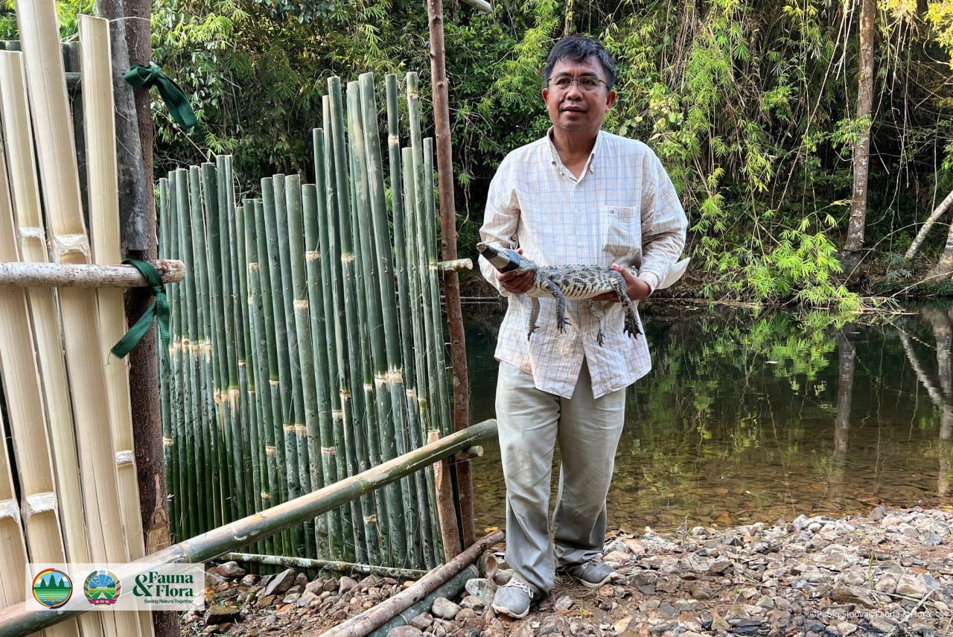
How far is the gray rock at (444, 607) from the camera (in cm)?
243.6
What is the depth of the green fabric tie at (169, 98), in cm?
157.9
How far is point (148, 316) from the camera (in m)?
1.517
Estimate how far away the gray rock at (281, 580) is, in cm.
303.9
